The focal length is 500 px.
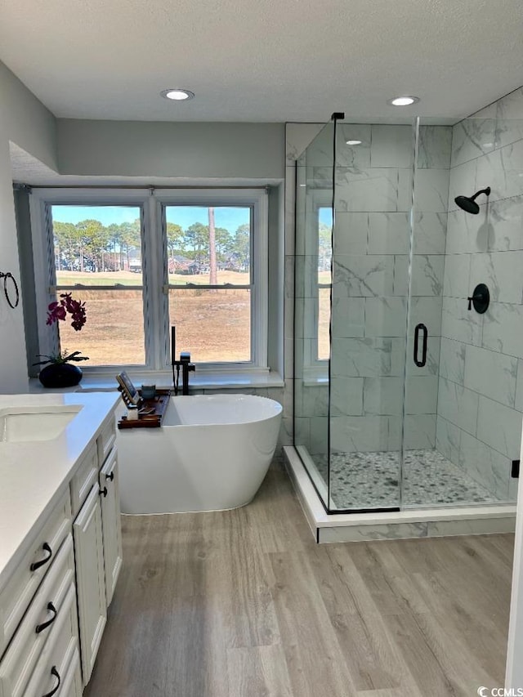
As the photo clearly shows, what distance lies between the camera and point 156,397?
11.3 ft

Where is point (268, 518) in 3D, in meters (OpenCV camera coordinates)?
(0.04, 1.03, 3.04)

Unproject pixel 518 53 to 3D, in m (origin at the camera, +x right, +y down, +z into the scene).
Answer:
(1.21, -1.39, 2.37)

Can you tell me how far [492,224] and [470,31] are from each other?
1.28 meters

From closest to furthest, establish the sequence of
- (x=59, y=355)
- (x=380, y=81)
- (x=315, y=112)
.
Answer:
1. (x=380, y=81)
2. (x=315, y=112)
3. (x=59, y=355)

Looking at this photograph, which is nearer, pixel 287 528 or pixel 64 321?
pixel 287 528

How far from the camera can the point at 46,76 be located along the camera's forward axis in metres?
2.60

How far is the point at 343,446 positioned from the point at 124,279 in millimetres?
2109

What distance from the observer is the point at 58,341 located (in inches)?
157

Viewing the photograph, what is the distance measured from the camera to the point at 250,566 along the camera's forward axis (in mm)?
2559

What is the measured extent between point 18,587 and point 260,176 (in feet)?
10.1

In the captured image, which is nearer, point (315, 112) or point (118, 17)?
point (118, 17)

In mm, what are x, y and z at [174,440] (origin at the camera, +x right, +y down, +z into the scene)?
(-507, 538, 2939)

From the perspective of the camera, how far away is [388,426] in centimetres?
350

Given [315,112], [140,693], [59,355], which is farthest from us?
[59,355]

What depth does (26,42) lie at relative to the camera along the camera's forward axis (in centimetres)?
220

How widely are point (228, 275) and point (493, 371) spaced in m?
2.07

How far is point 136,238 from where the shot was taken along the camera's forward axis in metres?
3.95

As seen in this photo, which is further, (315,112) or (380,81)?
(315,112)

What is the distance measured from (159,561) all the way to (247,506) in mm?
748

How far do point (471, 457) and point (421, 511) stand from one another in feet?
2.41

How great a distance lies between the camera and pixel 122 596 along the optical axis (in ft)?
7.61

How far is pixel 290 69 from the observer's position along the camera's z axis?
8.26 feet
